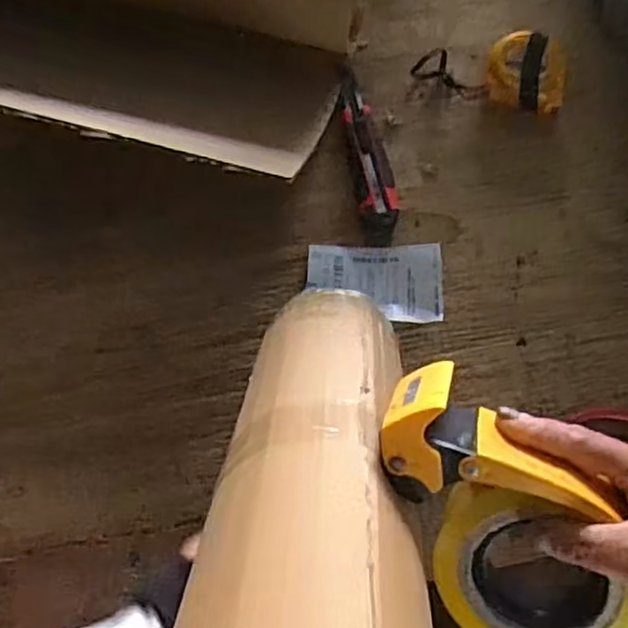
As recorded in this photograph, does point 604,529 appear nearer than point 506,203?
Yes

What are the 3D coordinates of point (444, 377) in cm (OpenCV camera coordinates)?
(7.3, 3.5, 37.6)

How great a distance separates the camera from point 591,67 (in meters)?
0.672

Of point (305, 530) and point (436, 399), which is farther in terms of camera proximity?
point (436, 399)

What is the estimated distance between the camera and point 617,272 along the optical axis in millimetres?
633

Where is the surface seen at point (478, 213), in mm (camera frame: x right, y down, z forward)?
(157, -96, 642)

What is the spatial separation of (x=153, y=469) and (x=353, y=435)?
1.004 feet

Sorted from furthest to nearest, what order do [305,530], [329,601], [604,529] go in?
1. [604,529]
2. [305,530]
3. [329,601]

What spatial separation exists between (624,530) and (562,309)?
12.79 inches

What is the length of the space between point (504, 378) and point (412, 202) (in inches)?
7.48

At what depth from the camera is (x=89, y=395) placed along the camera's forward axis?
623 millimetres

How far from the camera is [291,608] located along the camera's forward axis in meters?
0.264

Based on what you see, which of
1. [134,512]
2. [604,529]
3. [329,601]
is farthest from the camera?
[134,512]

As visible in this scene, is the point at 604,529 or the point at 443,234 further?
the point at 443,234

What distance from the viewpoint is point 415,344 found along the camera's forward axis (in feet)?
2.088

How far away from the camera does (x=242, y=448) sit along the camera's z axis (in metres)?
0.393

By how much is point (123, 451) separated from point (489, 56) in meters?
0.519

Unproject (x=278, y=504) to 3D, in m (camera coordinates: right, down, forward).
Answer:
(-0.017, 0.092, 0.324)

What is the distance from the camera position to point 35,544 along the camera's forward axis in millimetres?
599

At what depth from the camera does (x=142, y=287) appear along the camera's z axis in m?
0.642

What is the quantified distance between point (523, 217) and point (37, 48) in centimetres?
56.1

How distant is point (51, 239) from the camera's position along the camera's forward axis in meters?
0.647

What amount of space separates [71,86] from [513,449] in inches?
26.08
